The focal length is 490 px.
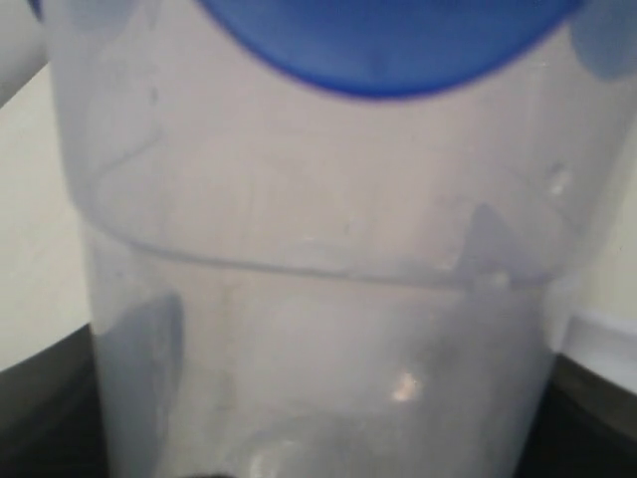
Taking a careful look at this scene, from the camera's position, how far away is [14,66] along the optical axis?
46.4 cm

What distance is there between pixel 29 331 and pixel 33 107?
0.753ft

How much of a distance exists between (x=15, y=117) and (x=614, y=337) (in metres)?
0.476

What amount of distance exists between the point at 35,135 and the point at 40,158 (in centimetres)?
3.2

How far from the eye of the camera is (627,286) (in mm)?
243

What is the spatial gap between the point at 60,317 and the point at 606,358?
0.979 feet

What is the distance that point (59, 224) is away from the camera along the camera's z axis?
0.350 m

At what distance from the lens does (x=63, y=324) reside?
0.982 feet

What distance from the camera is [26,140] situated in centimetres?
41.4

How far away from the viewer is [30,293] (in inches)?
12.55

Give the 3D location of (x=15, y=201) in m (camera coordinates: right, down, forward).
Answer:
(-0.227, -0.011, 0.374)

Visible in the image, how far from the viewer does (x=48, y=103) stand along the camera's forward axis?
438 mm

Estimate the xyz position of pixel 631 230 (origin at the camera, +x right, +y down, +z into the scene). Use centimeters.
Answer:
(16.5, 0.7, 25.9)

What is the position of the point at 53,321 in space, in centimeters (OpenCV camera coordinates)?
(-16.1, 6.4, 30.2)

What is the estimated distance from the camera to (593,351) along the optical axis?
0.227 meters

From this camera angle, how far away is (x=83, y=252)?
0.327 metres
